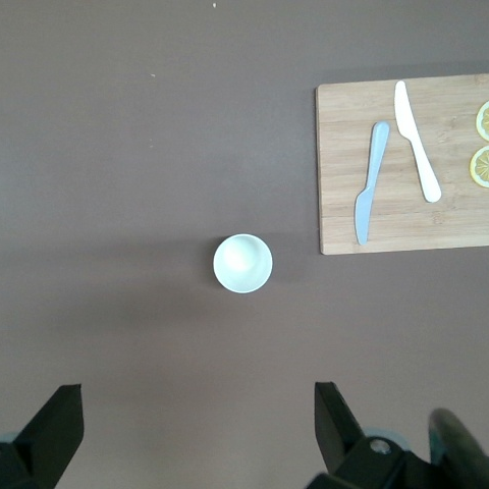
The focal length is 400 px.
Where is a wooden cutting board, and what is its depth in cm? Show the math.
Pixel: (472, 214)
Edge pixels: (429, 77), (439, 247)
Apparent span = √((439 - 429)² + (247 - 77)²) = 170 px
Real span ≈ 24.0 cm
Distance from the camera = focal length × real span / apparent span = 400 × 24.0 / 170 = 56.5 cm
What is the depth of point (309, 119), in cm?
56.2
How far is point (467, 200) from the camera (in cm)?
56.3
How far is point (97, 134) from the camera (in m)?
0.569
